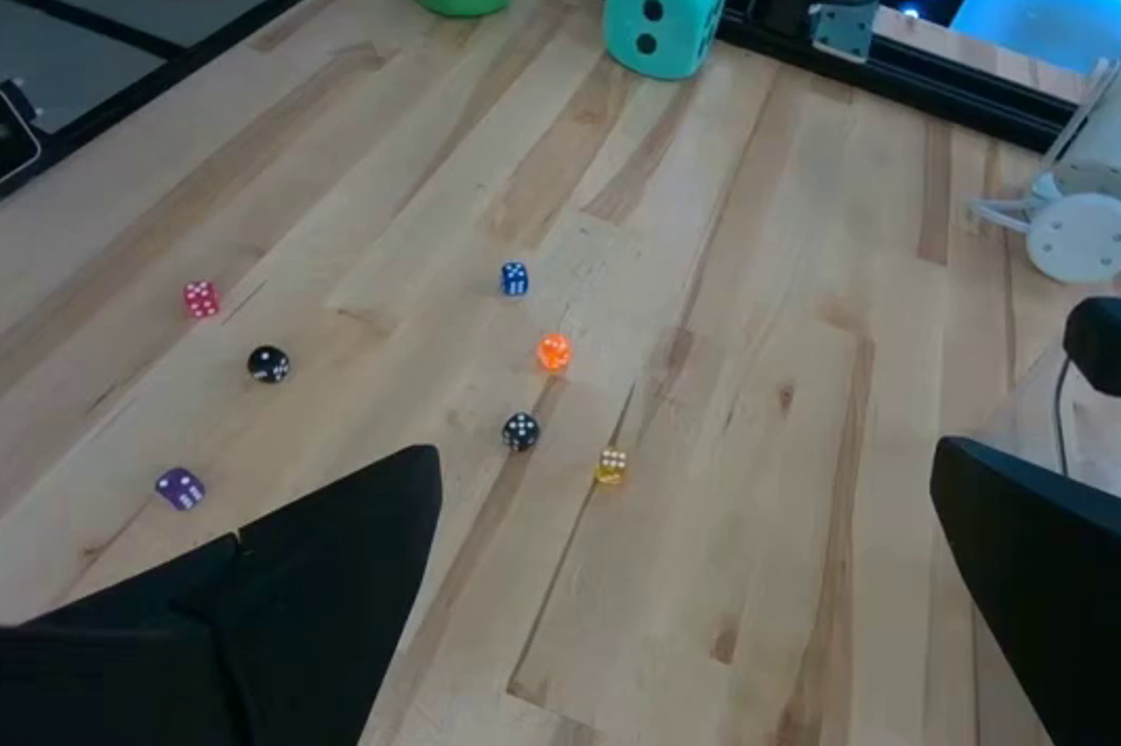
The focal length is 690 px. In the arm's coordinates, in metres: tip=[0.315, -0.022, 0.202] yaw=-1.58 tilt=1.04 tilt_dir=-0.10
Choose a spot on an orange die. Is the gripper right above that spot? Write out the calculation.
Orange die: pixel (554, 347)
Where the gripper would land: (582, 737)
Error right in the image ≈ -0.026 m
Error up in the image ≈ 0.185 m
Image right, in the arm's axes = (cos(yaw), sin(yaw)) = (cos(-1.58), sin(-1.58)) = (-0.009, -1.000)
Image up, in the arm's axes = (-sin(yaw), cos(yaw)) = (1.000, -0.009)
Move = error right * image right + error up * image up = -0.026 * (-0.009, -1.000) + 0.185 * (1.000, -0.009) = (0.185, 0.024) m
New position = tip + move = (0.315, -0.022) + (0.185, 0.024) = (0.500, 0.002) m
Distance to move = sqrt(0.185^2 + 0.024^2) = 0.187 m
Lined up (within 0.02 m)? 0.187 >= 0.02, so no
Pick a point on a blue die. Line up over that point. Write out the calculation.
Blue die: pixel (512, 272)
Where the gripper would land: (582, 737)
Error right in the image ≈ -0.054 m
Error up in the image ≈ 0.235 m
Image right, in the arm's axes = (cos(yaw), sin(yaw)) = (cos(-1.58), sin(-1.58)) = (-0.009, -1.000)
Image up, in the arm's axes = (-sin(yaw), cos(yaw)) = (1.000, -0.009)
Move = error right * image right + error up * image up = -0.054 * (-0.009, -1.000) + 0.235 * (1.000, -0.009) = (0.235, 0.052) m
New position = tip + move = (0.315, -0.022) + (0.235, 0.052) = (0.550, 0.030) m
Distance to move = sqrt(0.235^2 + 0.052^2) = 0.241 m
Lined up before the move (within 0.02 m)? 0.241 >= 0.02, so no
